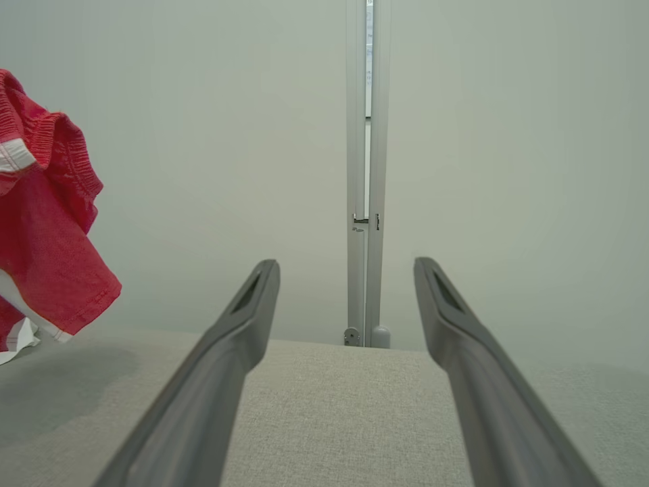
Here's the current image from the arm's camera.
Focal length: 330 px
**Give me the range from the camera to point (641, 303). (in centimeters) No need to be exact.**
61 cm

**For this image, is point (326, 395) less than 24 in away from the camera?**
yes

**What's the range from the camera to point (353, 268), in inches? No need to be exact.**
28 in

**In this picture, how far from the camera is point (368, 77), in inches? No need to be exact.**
24 in

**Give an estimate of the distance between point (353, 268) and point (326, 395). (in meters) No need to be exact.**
0.38 m

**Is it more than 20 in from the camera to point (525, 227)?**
yes

